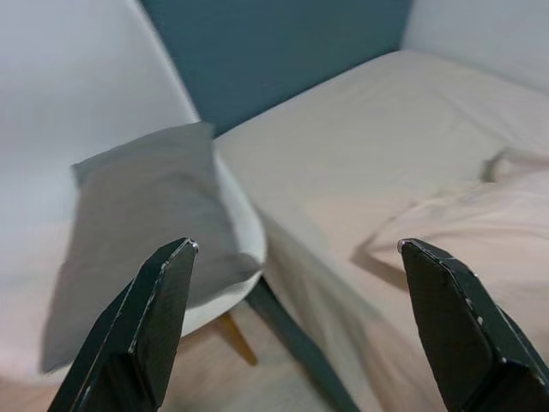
> Please report the distance between the lens and the grey pillow seen at (146, 215). Measure in cm.
50.5 cm or so.
> Tell me how far into the scene the cream pillow seen at (480, 222) sits, measured from the camera. Measure in cm.
Its depth is about 48.8 cm.
> So how far away from us is pixel (323, 116) in this picture? Measure in cm.
86.8 cm or so.
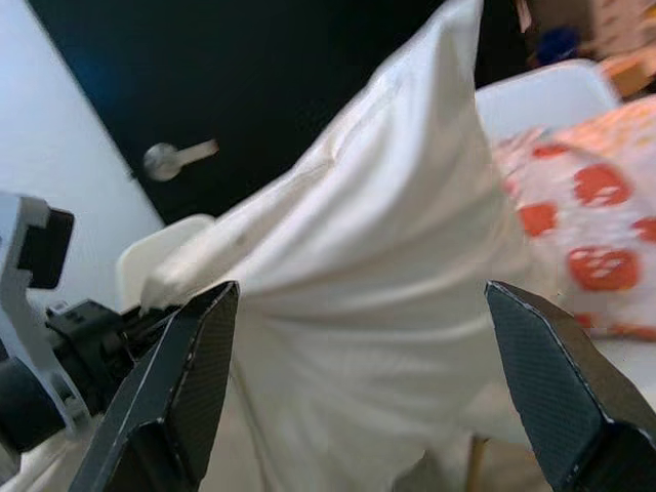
> Please report the distance between the lens and pixel (90, 165). Measure in cm.
88.9 cm or so.
> Tell me how far into the scene pixel (399, 87) sits, measured from the camera. Measure in cm.
Its depth is about 21.3 cm.
> So how far away from us is pixel (113, 477) in this picture? Measure in cm.
6.1 cm or so.
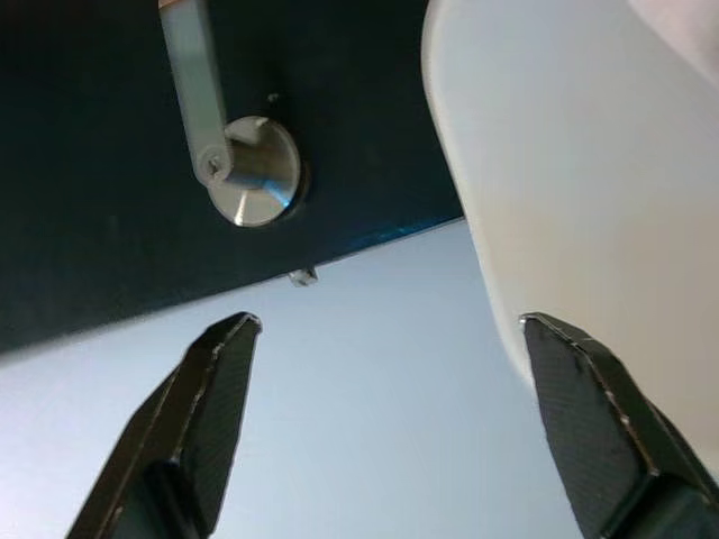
> Please report the distance between the lens and the metal handle seen at (253, 181). Measure in cm.
27.0 cm or so.
> Tell me how far into the scene pixel (283, 194) sits, measured from the camera. Measure in cm.
Its depth is about 27.4 cm.
> So how far away from us is pixel (53, 326) in this picture? Measure in cm.
36.2 cm or so.
